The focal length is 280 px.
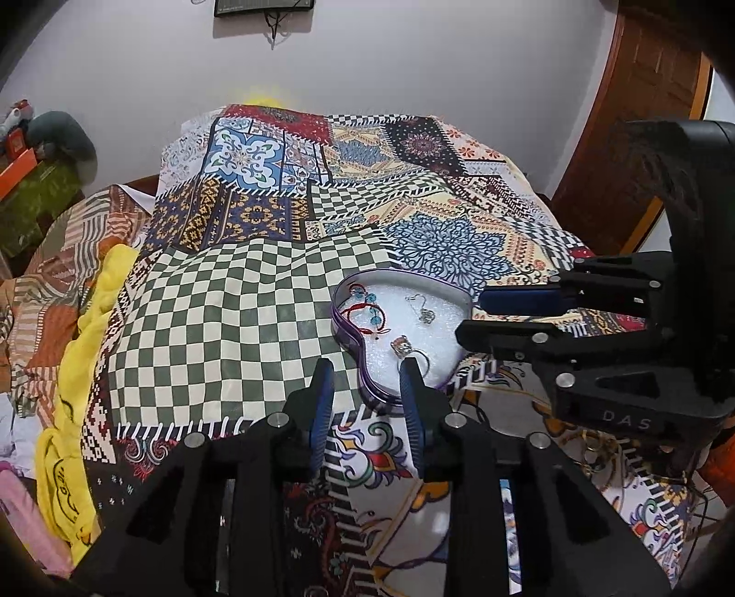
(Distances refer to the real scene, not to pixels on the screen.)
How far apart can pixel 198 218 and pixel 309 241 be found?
0.448 feet

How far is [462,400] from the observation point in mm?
176

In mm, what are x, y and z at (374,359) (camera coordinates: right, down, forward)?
(4, 42, 181)

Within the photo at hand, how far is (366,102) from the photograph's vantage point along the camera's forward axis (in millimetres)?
1113

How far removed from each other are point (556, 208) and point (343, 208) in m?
2.112

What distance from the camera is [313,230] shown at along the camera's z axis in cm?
31.9

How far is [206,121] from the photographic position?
38.5 centimetres

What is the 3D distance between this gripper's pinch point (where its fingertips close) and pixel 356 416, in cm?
6.4

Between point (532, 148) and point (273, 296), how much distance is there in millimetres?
2036

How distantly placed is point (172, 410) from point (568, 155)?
7.917ft

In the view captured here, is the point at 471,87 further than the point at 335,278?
Yes

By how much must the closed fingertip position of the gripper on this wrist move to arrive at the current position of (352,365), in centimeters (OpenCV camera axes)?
(-1.1, 1.5, 6.6)

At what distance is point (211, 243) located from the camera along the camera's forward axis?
277mm

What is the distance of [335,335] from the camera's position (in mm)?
211

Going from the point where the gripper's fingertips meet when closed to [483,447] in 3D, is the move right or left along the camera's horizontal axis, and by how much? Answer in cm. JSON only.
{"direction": "right", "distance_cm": 3.2}

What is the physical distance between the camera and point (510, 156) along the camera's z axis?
153.6cm

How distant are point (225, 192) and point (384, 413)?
32.6 centimetres

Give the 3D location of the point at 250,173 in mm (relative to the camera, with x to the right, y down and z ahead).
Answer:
(-175, -181, 365)

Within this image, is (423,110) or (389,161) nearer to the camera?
(389,161)

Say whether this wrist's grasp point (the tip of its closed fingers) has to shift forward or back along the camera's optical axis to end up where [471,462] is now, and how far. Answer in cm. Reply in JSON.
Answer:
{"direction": "back", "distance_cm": 7.0}

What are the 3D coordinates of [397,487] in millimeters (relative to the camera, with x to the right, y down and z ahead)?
(17, 113, 139)

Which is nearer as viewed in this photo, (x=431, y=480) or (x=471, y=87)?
(x=431, y=480)

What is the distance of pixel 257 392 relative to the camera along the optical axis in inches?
6.72

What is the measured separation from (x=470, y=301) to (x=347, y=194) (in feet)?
0.917

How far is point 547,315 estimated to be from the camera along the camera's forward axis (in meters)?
0.138

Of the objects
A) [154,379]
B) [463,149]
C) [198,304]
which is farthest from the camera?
[463,149]

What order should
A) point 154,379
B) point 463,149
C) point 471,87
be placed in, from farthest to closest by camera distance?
point 471,87
point 463,149
point 154,379
